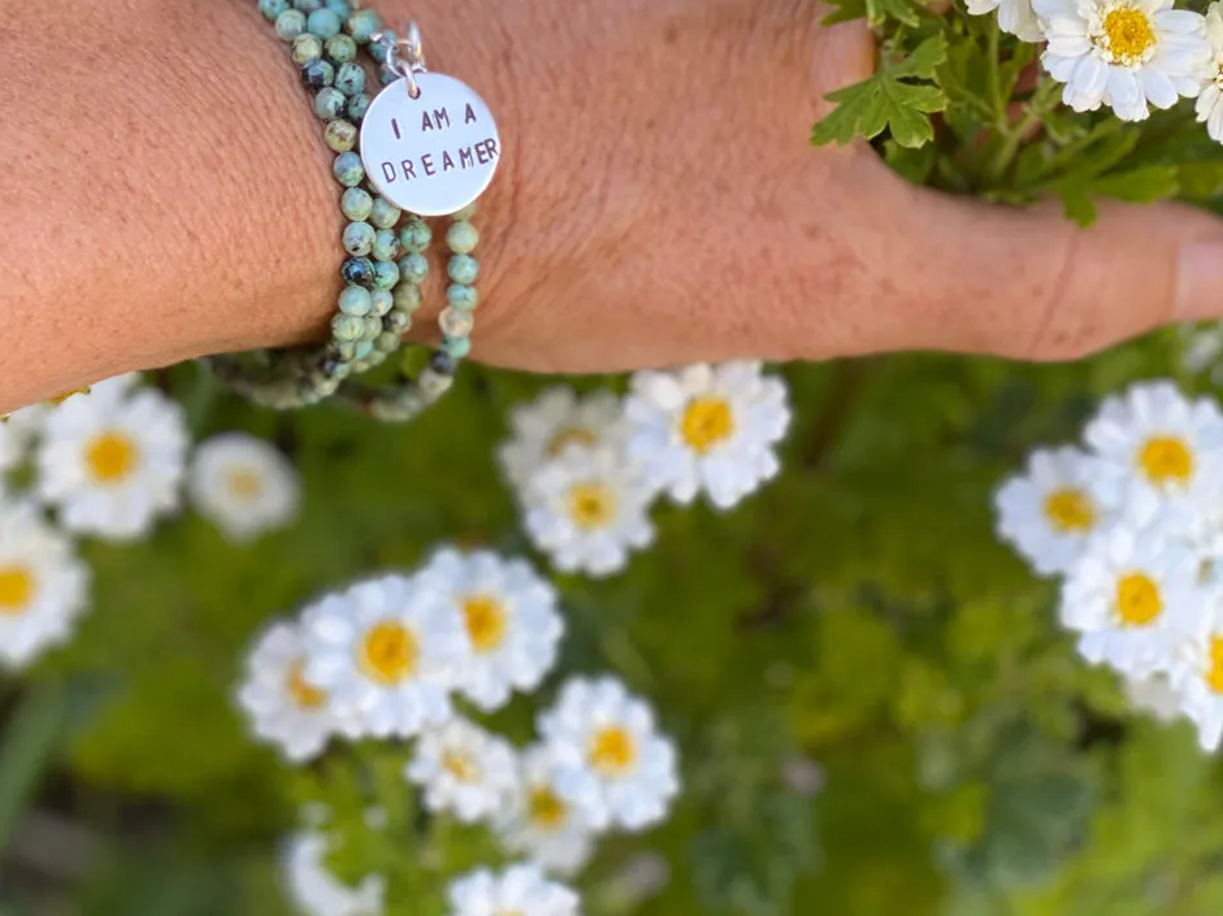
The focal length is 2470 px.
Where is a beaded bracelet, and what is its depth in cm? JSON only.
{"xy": [359, 176], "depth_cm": 32.9}
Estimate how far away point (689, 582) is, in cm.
40.3
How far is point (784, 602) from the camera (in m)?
0.423
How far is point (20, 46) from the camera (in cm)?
32.9
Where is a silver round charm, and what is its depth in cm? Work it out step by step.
Pixel: (429, 143)
Opposite edges: (403, 77), (456, 212)
Size in pixels = √((456 - 403)² + (212 - 77)²) = 145 px
Actual size ≈ 1.9 cm
Depth = focal length × actual size / size in pixels = 2470 × 1.9 / 145 = 32.4 cm
